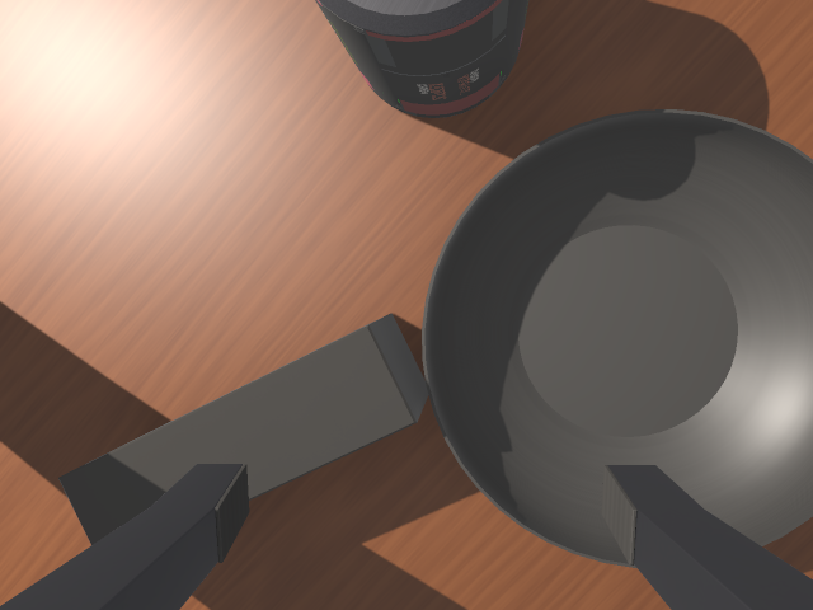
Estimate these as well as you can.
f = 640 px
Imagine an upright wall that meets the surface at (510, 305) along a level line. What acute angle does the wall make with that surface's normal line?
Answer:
About 27 degrees.
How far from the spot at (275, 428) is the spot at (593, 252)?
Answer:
About 15 cm.
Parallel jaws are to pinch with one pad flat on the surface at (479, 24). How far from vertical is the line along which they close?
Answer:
About 90 degrees.
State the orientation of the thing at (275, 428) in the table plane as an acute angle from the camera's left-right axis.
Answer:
About 26 degrees.
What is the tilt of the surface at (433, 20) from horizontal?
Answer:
About 45 degrees.
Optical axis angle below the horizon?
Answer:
About 83 degrees.
